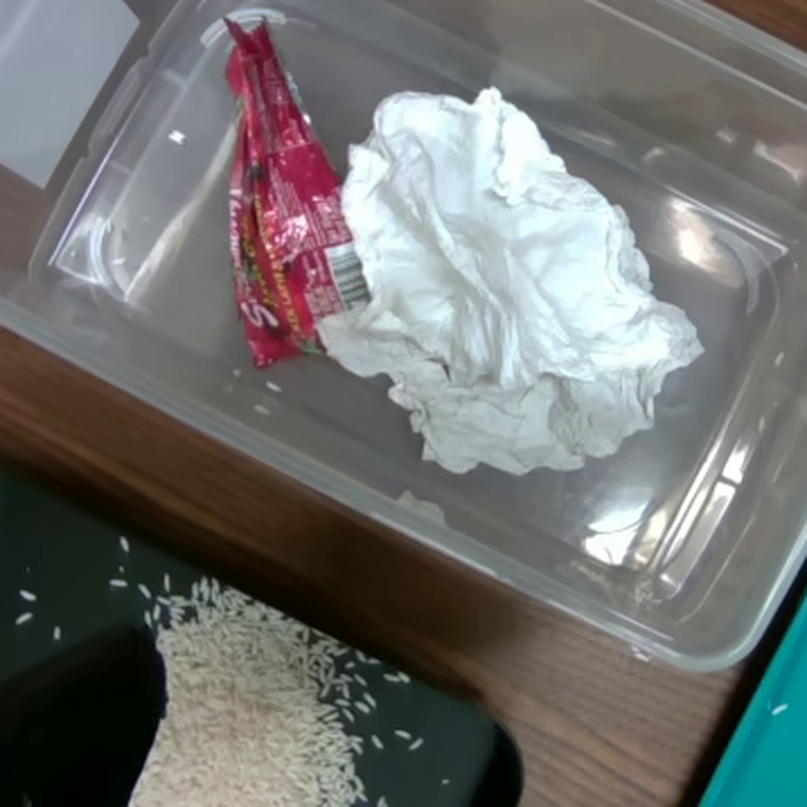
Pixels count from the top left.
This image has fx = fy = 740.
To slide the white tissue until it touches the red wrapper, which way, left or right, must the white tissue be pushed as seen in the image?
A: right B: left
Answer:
B: left
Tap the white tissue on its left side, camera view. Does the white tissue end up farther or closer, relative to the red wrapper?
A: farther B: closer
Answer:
A: farther
